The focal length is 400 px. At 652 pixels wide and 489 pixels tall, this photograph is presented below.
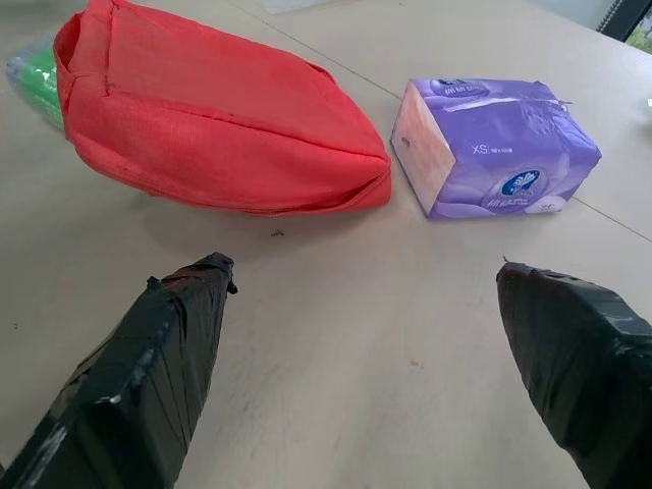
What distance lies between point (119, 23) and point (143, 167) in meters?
0.078

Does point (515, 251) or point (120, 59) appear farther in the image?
point (515, 251)

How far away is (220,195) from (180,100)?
4.5cm

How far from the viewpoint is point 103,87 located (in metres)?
0.162

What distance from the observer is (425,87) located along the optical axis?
0.875 feet

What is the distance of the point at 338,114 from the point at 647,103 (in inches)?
14.08

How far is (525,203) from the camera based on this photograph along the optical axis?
0.869 feet

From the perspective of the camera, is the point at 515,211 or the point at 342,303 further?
the point at 515,211

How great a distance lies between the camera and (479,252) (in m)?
0.248

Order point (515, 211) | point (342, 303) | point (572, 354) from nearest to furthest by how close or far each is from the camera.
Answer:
point (572, 354), point (342, 303), point (515, 211)

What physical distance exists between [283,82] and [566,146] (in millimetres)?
176

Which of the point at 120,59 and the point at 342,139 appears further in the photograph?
the point at 342,139

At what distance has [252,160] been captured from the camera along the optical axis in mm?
191

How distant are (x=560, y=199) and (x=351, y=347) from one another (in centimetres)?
18.4

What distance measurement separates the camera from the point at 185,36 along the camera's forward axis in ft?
0.705

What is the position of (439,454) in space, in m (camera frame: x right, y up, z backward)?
(0.050, -0.089, -0.169)

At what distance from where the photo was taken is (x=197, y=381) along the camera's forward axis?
0.077 m

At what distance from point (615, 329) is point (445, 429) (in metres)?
0.132

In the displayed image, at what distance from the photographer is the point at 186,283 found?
0.259ft

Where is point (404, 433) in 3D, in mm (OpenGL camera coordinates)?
(36, -82, -174)

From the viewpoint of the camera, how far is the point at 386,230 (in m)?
0.251

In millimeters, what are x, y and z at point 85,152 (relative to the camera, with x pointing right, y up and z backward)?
(-99, 39, -166)

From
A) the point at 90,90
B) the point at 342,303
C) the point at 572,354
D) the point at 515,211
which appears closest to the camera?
the point at 572,354
